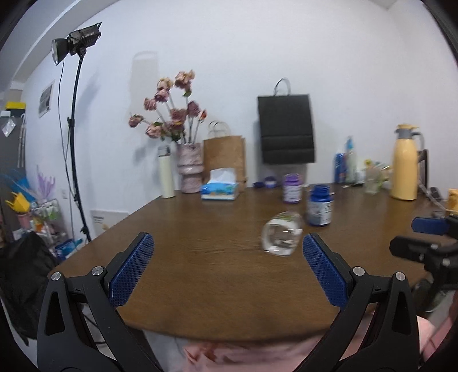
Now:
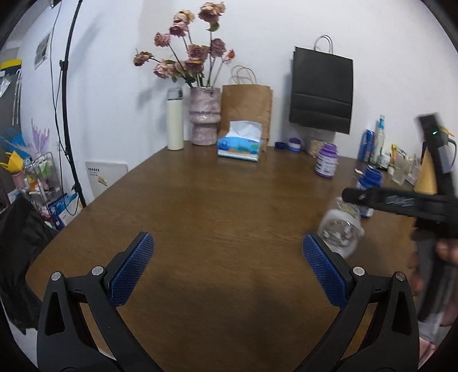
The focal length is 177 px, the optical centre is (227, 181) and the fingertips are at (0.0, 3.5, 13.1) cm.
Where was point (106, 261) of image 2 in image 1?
[106, 262]
